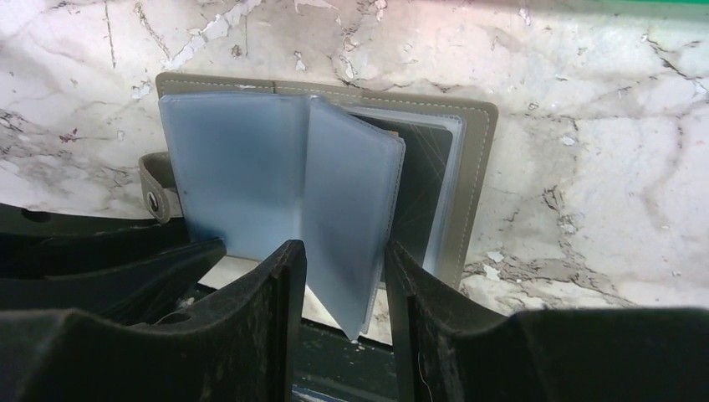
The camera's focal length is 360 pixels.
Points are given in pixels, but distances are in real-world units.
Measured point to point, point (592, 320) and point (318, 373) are 0.25 metres apart.
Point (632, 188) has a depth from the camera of 0.17 metres.
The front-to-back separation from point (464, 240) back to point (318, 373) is 0.06 metres.
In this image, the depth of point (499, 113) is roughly 0.16 metres.
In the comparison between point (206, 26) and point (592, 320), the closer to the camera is point (592, 320).
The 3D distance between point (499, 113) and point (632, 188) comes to 0.07 metres.
